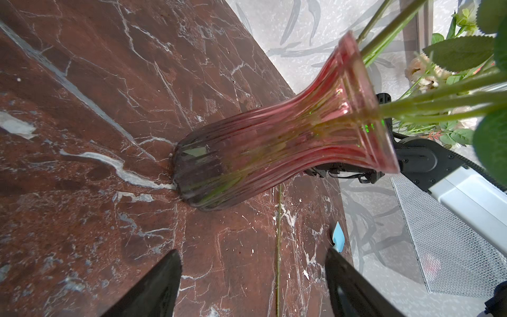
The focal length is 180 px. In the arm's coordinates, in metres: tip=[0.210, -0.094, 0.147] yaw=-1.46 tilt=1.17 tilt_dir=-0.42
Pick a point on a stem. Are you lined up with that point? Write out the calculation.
Stem: at (391, 30)
Spot straight below the gripper: (140, 257)
Offset right in the image ≈ 0.006 m
Offset up in the image ≈ 0.097 m
Image right, in the arm's axes = (cos(yaw), sin(yaw)) = (cos(-1.46), sin(-1.46)) = (0.111, -0.994)
Image up, in the arm's axes = (-sin(yaw), cos(yaw)) = (0.994, 0.111)
Move = offset right * image right + offset up * image up = 0.006 * (0.111, -0.994) + 0.097 * (0.994, 0.111) = (0.097, 0.005) m
Goal = tip + move = (0.210, -0.094) + (0.097, 0.005) = (0.307, -0.089) m
Length of the move = sqrt(0.097^2 + 0.005^2) = 0.097 m
Lined up (within 0.02 m)? 0.097 >= 0.02, so no
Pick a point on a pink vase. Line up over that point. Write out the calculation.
Pink vase: at (247, 152)
Spot straight below the gripper: (140, 257)
Offset right in the image ≈ 0.026 m
Offset up in the image ≈ 0.080 m
Image right, in the arm's axes = (cos(yaw), sin(yaw)) = (cos(-1.46), sin(-1.46)) = (0.111, -0.994)
Image up, in the arm's axes = (-sin(yaw), cos(yaw)) = (0.994, 0.111)
Move = offset right * image right + offset up * image up = 0.026 * (0.111, -0.994) + 0.080 * (0.994, 0.111) = (0.082, -0.017) m
Goal = tip + move = (0.210, -0.094) + (0.082, -0.017) = (0.292, -0.111) m
Length of the move = sqrt(0.082^2 + (-0.017)^2) = 0.084 m
Lined up before moving (within 0.02 m)? 0.084 >= 0.02, so no
